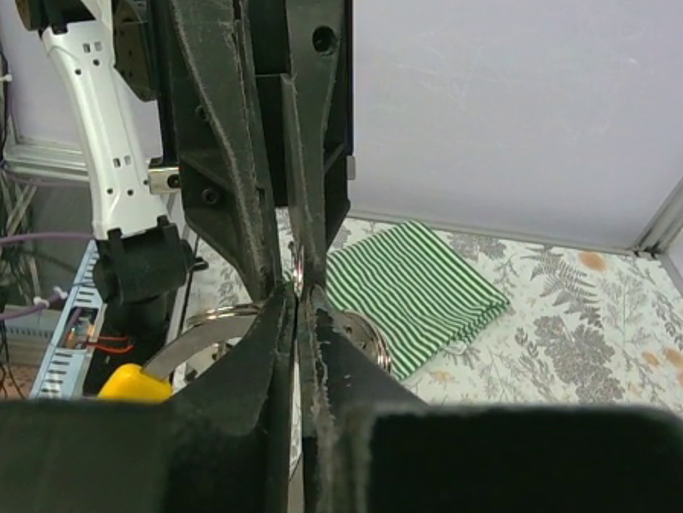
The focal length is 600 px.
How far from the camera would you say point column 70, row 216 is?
0.786 m
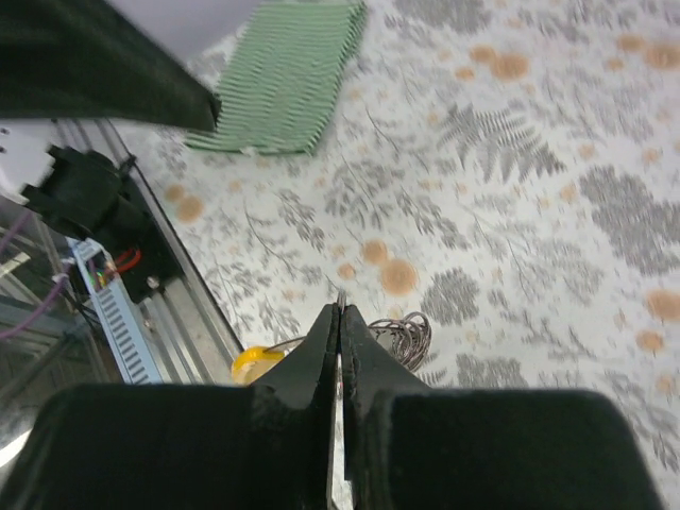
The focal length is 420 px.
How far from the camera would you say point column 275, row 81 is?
0.585 m
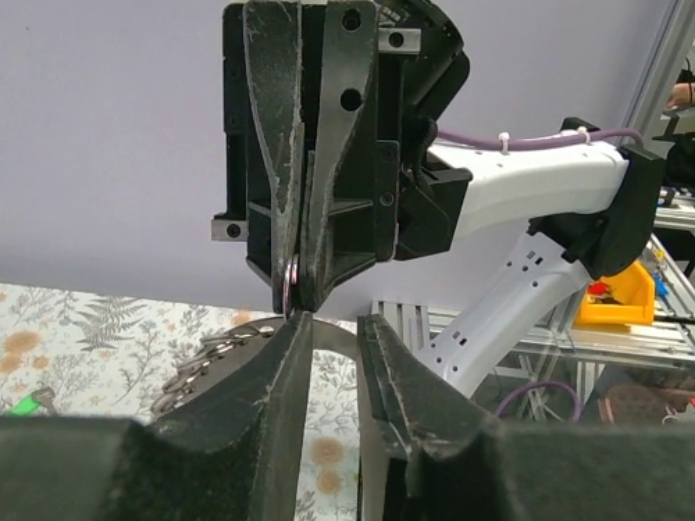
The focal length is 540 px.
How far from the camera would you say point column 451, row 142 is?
0.421 m
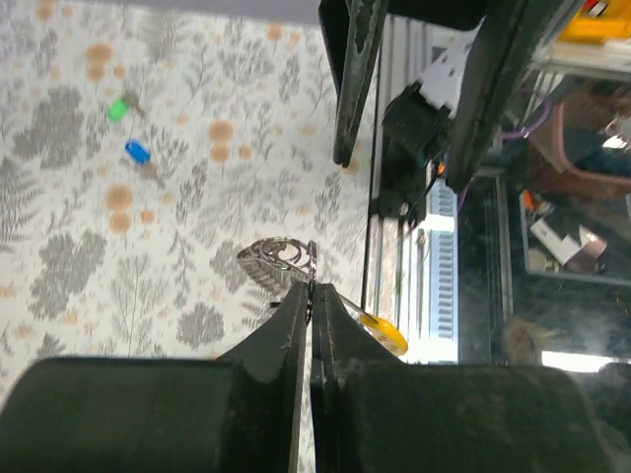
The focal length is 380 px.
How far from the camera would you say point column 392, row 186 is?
0.578 m
